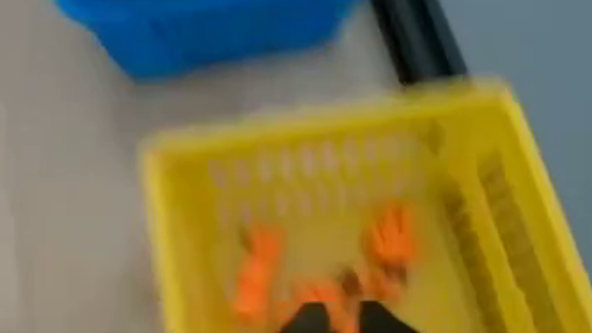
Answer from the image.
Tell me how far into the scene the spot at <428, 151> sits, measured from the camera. 19.5 centimeters
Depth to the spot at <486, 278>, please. 19.4 centimeters
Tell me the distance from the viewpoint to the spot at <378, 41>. 25.0 centimeters
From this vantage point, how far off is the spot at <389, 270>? 20.3 centimeters
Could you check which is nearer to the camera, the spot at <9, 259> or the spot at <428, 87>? the spot at <9, 259>
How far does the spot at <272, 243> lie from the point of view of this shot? 20.5 centimeters
